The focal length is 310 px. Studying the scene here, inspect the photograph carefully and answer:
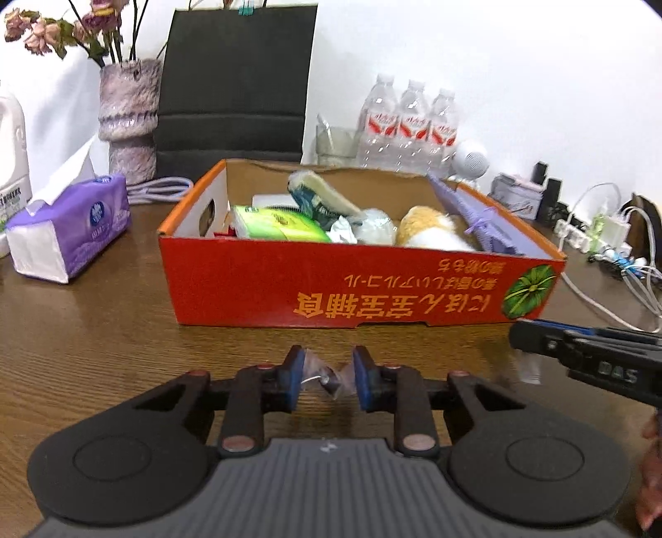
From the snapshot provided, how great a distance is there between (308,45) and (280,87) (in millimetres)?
85

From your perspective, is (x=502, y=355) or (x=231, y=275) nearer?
(x=231, y=275)

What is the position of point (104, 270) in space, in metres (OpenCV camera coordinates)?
(-0.223, -0.007, 0.247)

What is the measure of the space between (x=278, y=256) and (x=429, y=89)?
55.9cm

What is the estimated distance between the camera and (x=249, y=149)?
0.467 m

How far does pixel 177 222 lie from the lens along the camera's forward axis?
0.626 feet

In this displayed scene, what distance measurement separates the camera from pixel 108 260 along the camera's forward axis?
10.31 inches

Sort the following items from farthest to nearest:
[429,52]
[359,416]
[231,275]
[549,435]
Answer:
[429,52], [231,275], [359,416], [549,435]

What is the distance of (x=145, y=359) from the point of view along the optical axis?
0.567 feet

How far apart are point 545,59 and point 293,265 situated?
2.601 ft

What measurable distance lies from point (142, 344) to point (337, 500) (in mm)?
192

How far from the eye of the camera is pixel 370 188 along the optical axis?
397 mm

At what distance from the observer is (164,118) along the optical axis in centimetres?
41.4

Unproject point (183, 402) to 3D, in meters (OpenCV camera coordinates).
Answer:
(-0.040, 0.034, 0.073)

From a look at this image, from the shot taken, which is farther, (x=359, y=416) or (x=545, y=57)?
(x=545, y=57)

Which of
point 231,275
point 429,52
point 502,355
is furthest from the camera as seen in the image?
point 429,52

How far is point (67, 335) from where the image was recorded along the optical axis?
17.1cm

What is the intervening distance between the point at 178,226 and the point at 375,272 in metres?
0.136

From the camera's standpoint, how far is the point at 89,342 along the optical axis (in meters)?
0.172

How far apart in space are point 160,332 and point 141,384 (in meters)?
0.049

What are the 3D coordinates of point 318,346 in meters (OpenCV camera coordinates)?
(-0.008, 0.047, 0.207)

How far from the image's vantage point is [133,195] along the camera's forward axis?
40.3 cm
